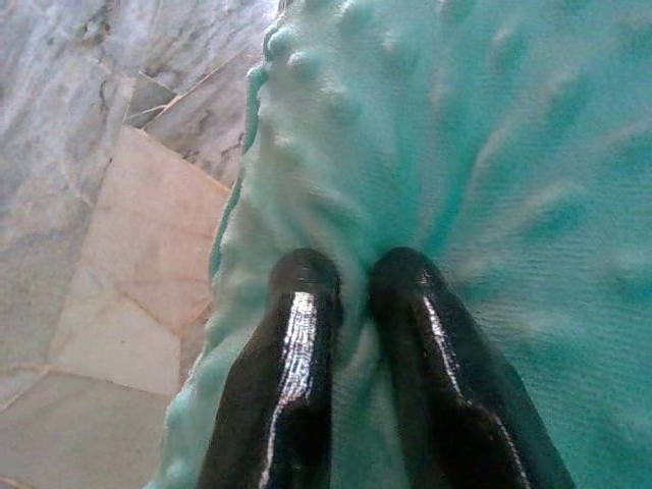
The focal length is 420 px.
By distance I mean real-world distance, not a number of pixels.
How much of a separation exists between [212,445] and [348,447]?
0.096 ft

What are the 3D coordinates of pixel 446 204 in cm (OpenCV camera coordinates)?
(2.8, -1.1, 10.1)

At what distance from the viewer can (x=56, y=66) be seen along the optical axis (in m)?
0.799

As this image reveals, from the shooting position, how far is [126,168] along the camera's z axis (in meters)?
0.688

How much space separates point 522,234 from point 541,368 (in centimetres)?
2.9

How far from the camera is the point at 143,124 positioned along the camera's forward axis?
2.387ft

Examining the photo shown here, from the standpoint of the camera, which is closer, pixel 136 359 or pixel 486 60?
pixel 486 60

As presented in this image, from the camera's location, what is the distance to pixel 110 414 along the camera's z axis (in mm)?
523

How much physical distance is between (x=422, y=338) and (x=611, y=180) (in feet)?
0.191

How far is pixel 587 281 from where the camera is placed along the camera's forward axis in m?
0.084

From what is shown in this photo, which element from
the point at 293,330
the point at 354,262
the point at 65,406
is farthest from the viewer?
the point at 65,406

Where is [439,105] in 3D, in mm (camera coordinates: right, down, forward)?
(28, -37, 105)

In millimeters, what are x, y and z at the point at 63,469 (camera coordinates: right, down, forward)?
(-326, 268, 499)

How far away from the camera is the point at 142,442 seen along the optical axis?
0.508 m

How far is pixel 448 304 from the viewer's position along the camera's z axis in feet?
0.232

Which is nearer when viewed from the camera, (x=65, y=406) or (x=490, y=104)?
(x=490, y=104)

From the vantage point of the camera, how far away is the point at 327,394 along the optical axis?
6.2 centimetres

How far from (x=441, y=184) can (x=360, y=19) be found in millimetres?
53

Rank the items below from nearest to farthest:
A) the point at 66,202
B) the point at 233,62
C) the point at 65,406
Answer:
the point at 65,406 → the point at 66,202 → the point at 233,62

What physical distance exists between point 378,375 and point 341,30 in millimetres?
93

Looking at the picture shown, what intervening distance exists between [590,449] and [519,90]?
3.12 inches

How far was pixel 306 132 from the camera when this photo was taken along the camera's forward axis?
0.362ft

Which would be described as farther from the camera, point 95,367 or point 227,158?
point 227,158
